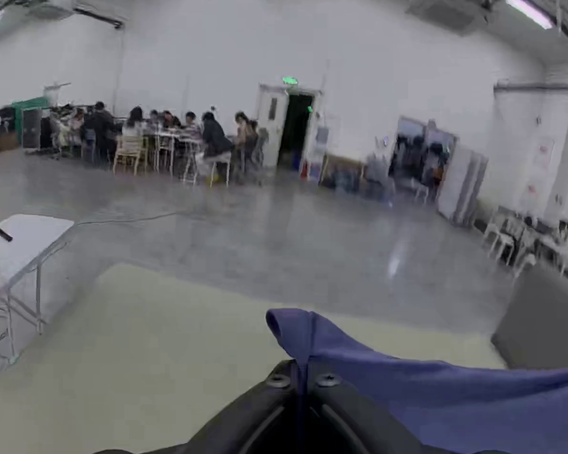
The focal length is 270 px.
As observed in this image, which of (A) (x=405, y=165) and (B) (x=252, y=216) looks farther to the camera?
(A) (x=405, y=165)

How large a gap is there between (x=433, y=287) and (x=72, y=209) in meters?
4.403

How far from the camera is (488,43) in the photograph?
4.678 m

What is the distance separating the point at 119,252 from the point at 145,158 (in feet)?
10.773

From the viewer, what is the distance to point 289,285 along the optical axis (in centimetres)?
226.1

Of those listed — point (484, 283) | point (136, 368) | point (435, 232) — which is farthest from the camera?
point (435, 232)

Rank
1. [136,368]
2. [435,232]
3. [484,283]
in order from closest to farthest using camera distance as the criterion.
1. [136,368]
2. [484,283]
3. [435,232]

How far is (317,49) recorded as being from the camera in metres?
5.567

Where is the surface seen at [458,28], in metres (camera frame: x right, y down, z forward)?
(2.365, -2.840, 2.599)

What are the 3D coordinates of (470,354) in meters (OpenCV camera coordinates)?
(0.879, 0.595, 0.981)

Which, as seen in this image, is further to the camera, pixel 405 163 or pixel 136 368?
pixel 405 163

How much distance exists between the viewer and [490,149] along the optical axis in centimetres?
568.9

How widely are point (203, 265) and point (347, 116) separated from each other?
530.2 cm

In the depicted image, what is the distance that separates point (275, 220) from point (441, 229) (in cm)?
365.5

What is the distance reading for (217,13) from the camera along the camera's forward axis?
5.400 metres

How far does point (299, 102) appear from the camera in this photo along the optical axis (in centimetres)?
615.1

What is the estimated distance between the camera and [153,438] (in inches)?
20.00

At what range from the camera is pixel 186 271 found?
2122 mm

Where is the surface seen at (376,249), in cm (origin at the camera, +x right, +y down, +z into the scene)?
(118.7, 29.0, 336.1)

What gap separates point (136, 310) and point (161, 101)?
7.114 m

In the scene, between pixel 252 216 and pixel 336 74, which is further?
pixel 336 74

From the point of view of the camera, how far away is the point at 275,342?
0.944 m

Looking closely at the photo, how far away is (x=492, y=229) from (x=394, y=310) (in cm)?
393.0
